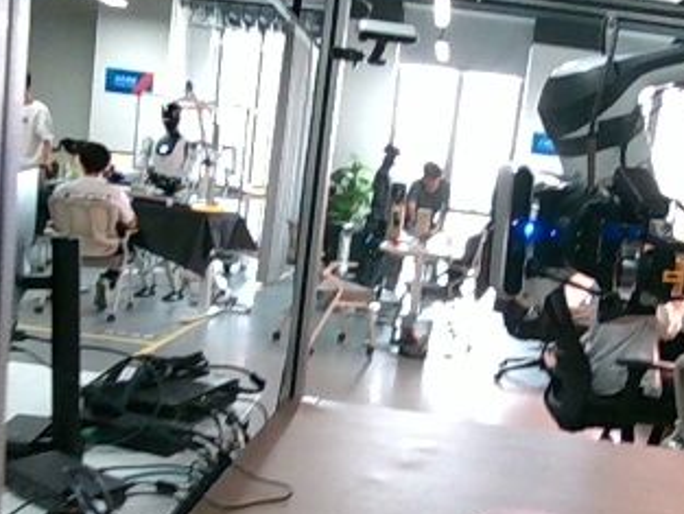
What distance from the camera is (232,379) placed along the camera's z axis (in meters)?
1.66

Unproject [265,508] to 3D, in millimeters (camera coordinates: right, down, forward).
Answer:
(-105, 350, 1170)

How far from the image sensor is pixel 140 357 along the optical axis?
1567 mm

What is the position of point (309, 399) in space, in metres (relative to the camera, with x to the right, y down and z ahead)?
(-0.065, 0.297, 1.763)

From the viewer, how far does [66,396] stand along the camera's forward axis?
1.25 meters

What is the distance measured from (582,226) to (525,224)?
4.7 cm

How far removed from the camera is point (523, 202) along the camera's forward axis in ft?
2.35

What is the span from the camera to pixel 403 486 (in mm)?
1312

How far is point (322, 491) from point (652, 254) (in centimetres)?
74.5

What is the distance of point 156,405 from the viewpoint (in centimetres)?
143.8

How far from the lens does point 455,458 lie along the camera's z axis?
4.857 ft

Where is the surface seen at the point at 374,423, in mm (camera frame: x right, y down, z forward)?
(66, 324, 1632)

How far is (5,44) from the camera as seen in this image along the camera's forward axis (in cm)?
47.9

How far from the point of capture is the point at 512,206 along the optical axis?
2.351 feet

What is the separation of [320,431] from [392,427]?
159mm
